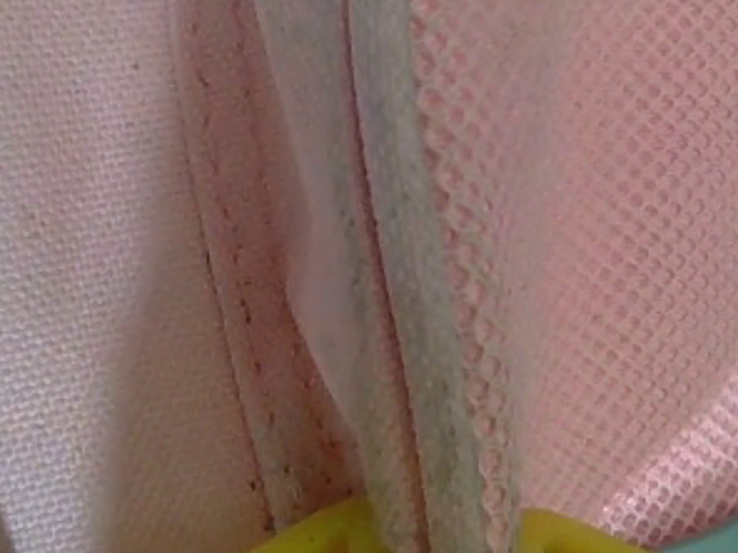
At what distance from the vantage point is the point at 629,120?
0.308 feet

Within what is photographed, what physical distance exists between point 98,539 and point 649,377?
0.06 meters

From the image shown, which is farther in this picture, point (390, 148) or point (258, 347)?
point (258, 347)

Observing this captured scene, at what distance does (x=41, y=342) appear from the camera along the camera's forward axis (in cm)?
9.2

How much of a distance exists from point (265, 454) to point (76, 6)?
1.93 inches

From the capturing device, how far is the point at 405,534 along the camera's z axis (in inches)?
3.18

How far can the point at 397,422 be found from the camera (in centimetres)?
8.0

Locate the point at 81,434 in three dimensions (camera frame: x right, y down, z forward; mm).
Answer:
(-26, 14, 94)

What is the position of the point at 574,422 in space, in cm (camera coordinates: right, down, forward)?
(2.0, 1.4, 9.3)

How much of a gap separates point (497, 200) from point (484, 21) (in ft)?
0.05

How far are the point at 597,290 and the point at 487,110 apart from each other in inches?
0.92

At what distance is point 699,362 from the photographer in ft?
0.34

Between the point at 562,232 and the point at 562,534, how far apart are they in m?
0.03

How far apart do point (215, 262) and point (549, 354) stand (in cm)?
3.6

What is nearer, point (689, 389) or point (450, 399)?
point (450, 399)

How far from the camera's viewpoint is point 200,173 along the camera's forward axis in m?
0.10

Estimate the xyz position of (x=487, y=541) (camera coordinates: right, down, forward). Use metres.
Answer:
(0.009, 0.021, 0.079)

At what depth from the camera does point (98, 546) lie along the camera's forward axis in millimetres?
95

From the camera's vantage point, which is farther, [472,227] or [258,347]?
[258,347]

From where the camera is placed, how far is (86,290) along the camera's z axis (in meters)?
0.10

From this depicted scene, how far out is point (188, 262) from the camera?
102 millimetres
